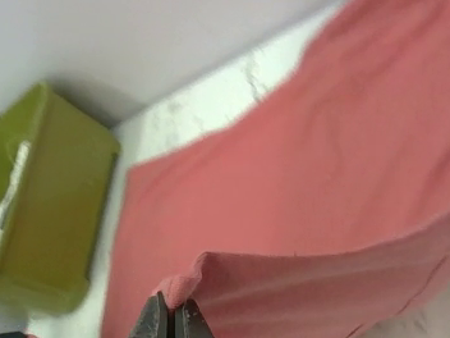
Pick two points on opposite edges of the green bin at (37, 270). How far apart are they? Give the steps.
Real span ≈ 32.8 cm
Edges: (6, 302), (72, 105)
Apparent span = √((72 - 6)² + (302 - 105)²) = 208 px
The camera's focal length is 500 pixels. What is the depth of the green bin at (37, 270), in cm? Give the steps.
Depth = focal length × real span / apparent span = 500 × 32.8 / 208 = 78.8 cm
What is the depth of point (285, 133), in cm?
57.6
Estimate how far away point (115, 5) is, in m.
0.667
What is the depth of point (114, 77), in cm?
81.1
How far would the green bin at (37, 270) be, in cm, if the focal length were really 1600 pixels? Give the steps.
Depth = focal length × real span / apparent span = 1600 × 32.8 / 208 = 252.3 cm
